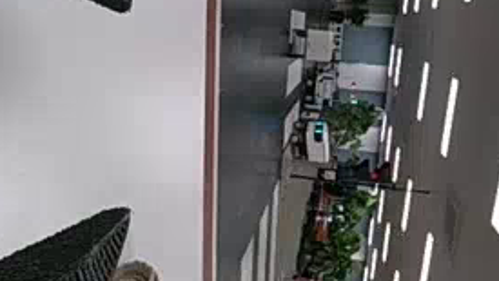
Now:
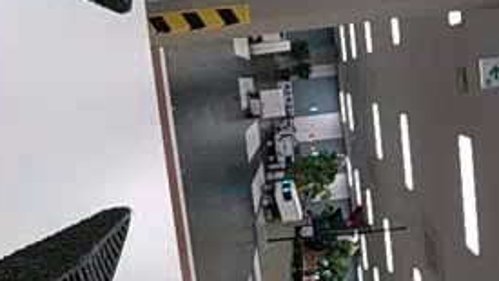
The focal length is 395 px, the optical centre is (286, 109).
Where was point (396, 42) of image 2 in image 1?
[467, 0]
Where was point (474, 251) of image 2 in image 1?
[498, 231]
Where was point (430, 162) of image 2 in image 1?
[473, 133]
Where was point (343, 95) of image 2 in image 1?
[395, 48]
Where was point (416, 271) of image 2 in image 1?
[430, 235]
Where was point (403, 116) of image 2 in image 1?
[455, 81]
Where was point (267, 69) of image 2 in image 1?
[322, 8]
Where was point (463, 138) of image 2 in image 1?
out of view
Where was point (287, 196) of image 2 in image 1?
[318, 138]
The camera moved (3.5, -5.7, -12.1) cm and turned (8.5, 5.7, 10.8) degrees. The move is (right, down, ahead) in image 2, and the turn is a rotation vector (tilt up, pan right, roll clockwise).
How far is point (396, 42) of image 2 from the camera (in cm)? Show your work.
In image 1: (467, 0)
Lens distortion: small
Without the rotation = (467, 0) rotated by (-8.5, -5.7, -10.8) degrees = (400, 38)
Shift in x = 400 - 396 = 4 px, too small to triangulate
Depth by eye: about 639.0 cm
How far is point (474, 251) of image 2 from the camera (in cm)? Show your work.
In image 1: (498, 231)
Lens distortion: small
Without the rotation = (498, 231) rotated by (-8.5, -5.7, -10.8) degrees = (483, 251)
Shift in x = 483 - 474 = 9 px, too small to triangulate
Depth by eye: about 411.1 cm
